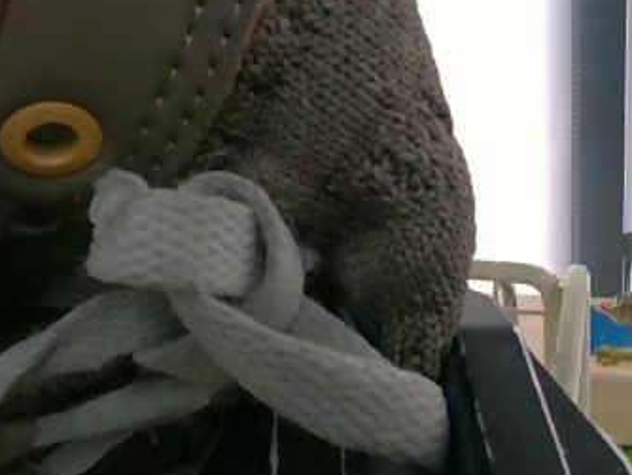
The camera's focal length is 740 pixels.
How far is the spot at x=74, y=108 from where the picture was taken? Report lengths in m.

Close to 0.064 metres.

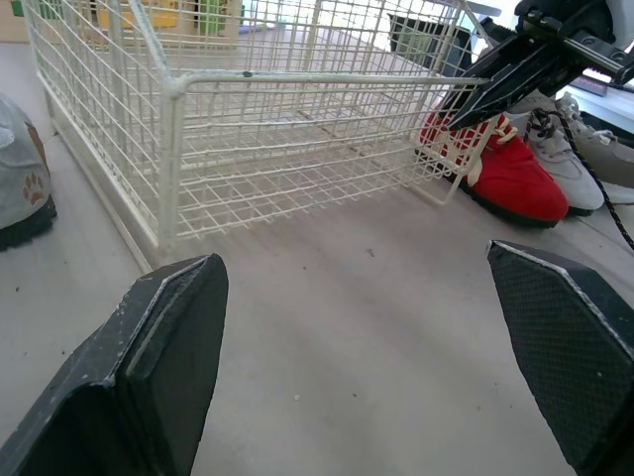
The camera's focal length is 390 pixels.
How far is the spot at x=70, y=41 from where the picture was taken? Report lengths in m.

Close to 0.216 metres.

